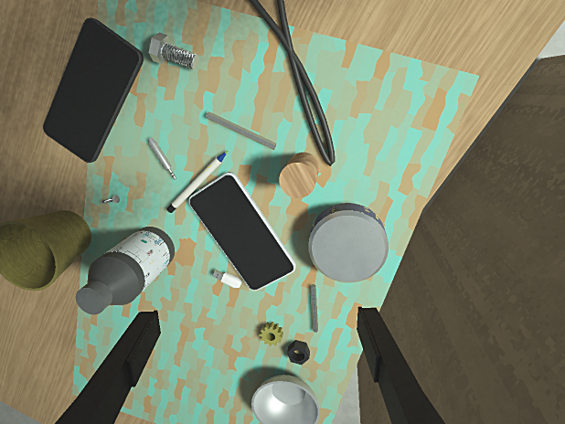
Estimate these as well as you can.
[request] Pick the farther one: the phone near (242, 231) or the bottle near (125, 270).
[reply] the phone
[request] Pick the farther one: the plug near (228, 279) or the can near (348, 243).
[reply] the plug
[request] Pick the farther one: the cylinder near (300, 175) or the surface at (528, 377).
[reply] the surface at (528, 377)
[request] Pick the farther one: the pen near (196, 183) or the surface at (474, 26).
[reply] the pen near (196, 183)
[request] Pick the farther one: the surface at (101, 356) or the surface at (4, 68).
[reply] the surface at (101, 356)
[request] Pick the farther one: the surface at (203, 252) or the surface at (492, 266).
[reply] the surface at (492, 266)
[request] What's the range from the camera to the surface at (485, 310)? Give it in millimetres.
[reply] ~757 mm
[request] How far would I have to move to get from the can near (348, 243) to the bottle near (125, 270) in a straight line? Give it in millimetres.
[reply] ~233 mm
